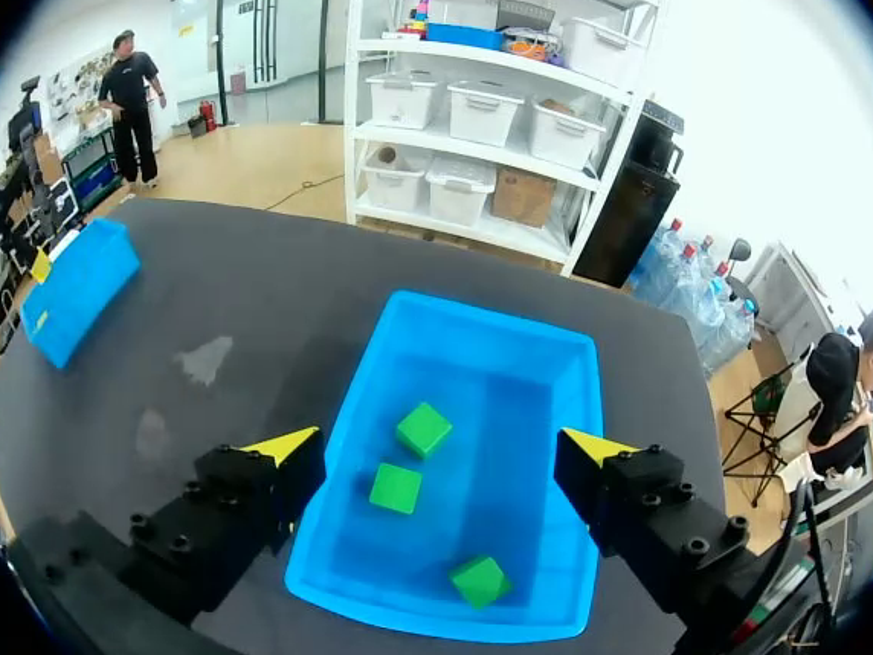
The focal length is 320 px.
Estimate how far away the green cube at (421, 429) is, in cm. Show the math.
Actual span ≈ 3.1 cm
Edges: (408, 417), (439, 444)
Span in the image = √((439 − 408)² + (444 − 417)²) = 41 px
Distance from the camera = focal length × actual span ÷ span in the image = 320 × 3.1 ÷ 41 = 24.2 cm
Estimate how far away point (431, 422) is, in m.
0.23
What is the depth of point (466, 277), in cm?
38.3
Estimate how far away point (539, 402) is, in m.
0.28
